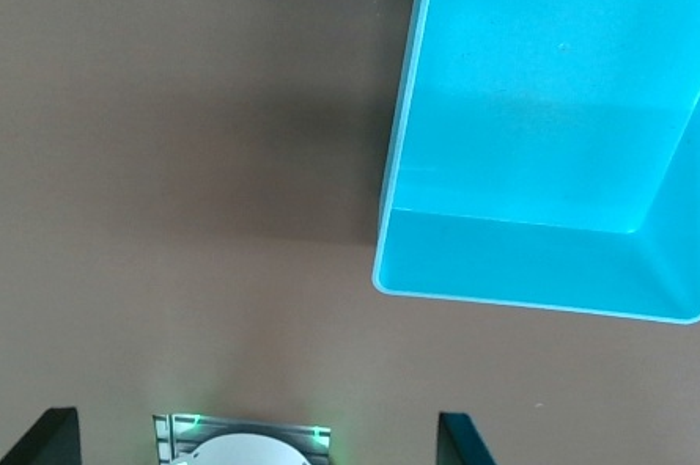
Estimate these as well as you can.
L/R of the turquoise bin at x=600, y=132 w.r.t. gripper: right
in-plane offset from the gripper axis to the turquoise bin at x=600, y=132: right by 24 centimetres; up by 8 centimetres
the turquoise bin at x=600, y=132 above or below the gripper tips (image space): above
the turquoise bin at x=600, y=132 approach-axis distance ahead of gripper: 31 centimetres
